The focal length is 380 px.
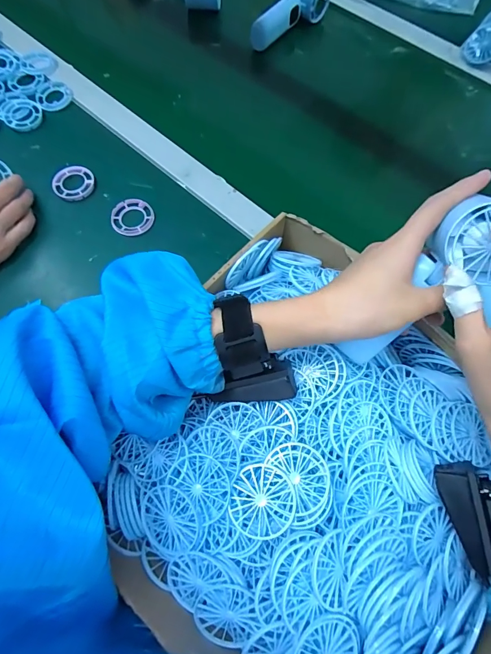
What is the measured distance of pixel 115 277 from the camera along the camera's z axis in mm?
278

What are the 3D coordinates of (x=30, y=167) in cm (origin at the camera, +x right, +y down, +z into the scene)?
(-29.6, -22.1, 52.2)

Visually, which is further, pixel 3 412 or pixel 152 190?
pixel 152 190

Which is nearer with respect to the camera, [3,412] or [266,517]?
[3,412]

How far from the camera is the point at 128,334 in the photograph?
10.01 inches

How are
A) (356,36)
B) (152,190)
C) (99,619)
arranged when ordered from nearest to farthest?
1. (99,619)
2. (152,190)
3. (356,36)

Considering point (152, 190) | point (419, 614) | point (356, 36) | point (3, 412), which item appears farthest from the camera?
point (356, 36)

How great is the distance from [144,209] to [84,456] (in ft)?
1.085

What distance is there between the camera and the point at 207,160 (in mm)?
528

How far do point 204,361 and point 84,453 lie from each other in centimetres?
10.0

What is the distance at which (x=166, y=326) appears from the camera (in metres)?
0.255

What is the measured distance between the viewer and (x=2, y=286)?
0.449 meters

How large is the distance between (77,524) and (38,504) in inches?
1.00

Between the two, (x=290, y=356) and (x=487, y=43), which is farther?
(x=487, y=43)

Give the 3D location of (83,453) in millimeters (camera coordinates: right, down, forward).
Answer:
(-109, 85, 253)

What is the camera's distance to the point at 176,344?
10.08 inches

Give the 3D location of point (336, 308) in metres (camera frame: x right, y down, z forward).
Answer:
(0.064, -0.013, 0.265)

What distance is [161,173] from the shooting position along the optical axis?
0.500 meters

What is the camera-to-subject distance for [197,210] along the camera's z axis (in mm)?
479

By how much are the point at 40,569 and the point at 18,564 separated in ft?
0.041

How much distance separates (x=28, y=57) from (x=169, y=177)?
35.2cm

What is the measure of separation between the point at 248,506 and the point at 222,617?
0.077m

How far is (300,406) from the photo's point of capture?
1.061 ft
